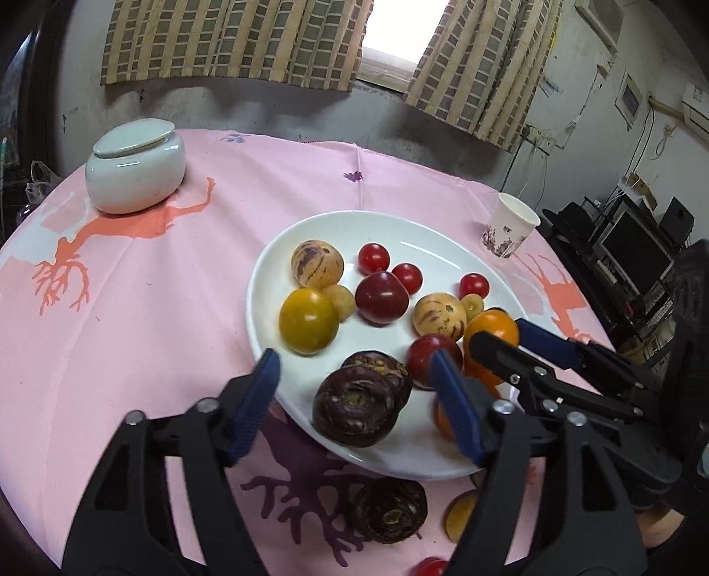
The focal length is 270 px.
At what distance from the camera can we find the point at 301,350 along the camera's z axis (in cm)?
16.5

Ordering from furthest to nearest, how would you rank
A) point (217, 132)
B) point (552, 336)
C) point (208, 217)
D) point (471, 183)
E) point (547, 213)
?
point (547, 213) > point (471, 183) > point (217, 132) > point (208, 217) > point (552, 336)

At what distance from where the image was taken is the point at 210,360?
0.15m

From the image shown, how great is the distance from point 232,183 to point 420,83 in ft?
2.23

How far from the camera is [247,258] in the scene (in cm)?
23.0

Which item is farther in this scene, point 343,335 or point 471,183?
point 471,183

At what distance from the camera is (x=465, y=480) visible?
141mm

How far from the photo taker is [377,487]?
115 mm

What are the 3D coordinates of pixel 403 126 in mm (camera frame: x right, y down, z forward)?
(172, -548, 848)

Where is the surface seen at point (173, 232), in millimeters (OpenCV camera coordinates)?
(-174, -47, 218)

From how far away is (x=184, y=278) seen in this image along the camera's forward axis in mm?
191

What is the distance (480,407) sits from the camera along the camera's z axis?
0.07m

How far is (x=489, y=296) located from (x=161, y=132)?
1.323ft

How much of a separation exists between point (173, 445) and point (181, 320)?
13.1 centimetres

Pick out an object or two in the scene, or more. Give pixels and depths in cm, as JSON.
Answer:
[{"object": "round white ceramic plate", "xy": [266, 283], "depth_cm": 18.6}, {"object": "dark purple round fruit", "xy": [355, 410], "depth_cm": 11.5}]

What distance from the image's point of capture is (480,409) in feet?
0.24

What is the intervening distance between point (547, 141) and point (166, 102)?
154.0 centimetres

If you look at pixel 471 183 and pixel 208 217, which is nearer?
pixel 208 217
